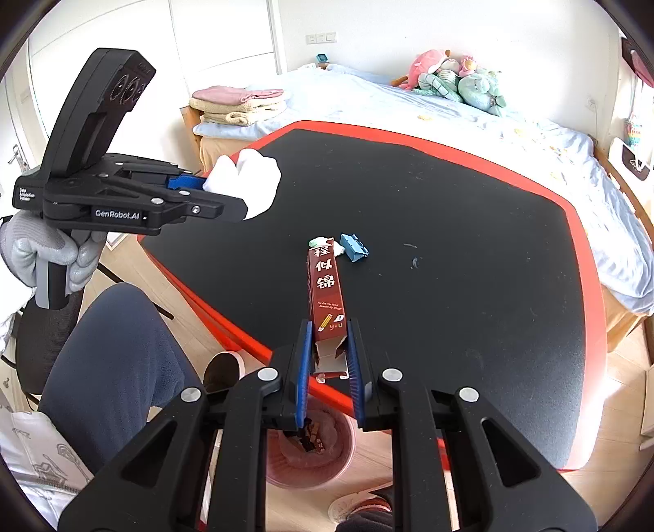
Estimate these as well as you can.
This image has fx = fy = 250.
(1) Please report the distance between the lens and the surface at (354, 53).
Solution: Looks like 124.9 cm.
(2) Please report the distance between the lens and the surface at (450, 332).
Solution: Looks like 20.8 cm.
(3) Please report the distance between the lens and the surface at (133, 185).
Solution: Looks like 10.9 cm.
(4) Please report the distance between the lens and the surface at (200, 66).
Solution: Looks like 103.1 cm.
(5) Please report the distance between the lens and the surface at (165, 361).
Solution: Looks like 28.1 cm.
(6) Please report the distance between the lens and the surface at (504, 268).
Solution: Looks like 24.7 cm.
